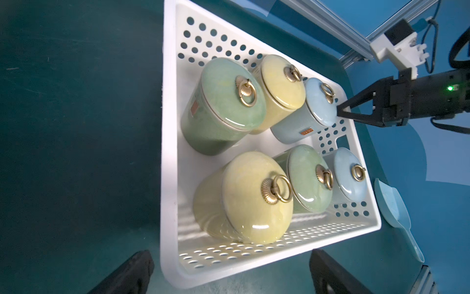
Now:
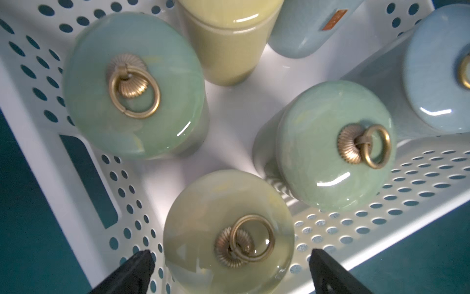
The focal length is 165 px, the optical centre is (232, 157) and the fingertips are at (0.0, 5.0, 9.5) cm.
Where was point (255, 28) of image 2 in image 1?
[284, 109]
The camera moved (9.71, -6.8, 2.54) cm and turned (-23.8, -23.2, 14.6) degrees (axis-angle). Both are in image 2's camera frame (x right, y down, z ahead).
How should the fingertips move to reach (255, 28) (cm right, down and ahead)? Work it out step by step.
In image 1: (284, 109)
Lens distortion: small
With the camera's turn undone = (284, 109) rotated by (23.8, 23.2, -14.6) degrees = (373, -47)
Disparity in x = 373 - 255 = 118 px
Pixels from centre = 373 - 232 = 141 px
Depth = (focal length * move right - pixels from centre * move ahead) / disparity = (165 * 9.71 - 141 * 2.54) / 118 = (1602.15 - 358.14) / 118 = 1244.01 / 118 = 10.5 cm
Right of the camera ~ 1.5 cm
Down from the camera ~ -7.7 cm
Offset = (right, down, depth) - fingertips = (1.5, -7.7, 10.5) - (0.0, 5.0, 9.5) = (1.5, -12.7, 1.0) cm
Between the fingers? no
